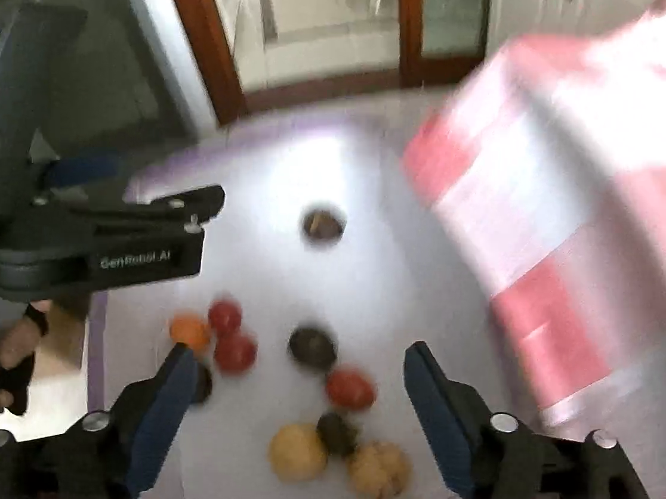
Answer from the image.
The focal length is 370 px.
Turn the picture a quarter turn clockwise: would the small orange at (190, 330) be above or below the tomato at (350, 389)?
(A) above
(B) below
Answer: A
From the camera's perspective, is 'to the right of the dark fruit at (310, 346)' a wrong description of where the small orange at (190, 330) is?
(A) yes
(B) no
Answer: A
